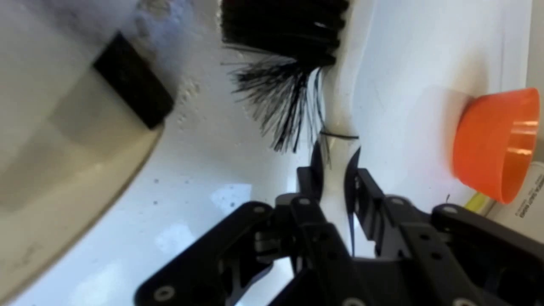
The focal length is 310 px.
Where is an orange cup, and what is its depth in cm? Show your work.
Pixel: (484, 145)
Endpoints: (481, 192), (507, 91)
Size in the image = sqrt((507 - 481)^2 + (192 - 91)^2) = 104 px
Actual size ≈ 10.2 cm
Distance = focal length * actual size / size in the image = 310 * 10.2 / 104 = 30.4 cm
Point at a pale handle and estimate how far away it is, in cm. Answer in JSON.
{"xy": [342, 97], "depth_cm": 14.7}
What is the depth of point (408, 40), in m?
0.236
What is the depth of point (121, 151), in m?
0.128
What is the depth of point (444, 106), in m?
0.293
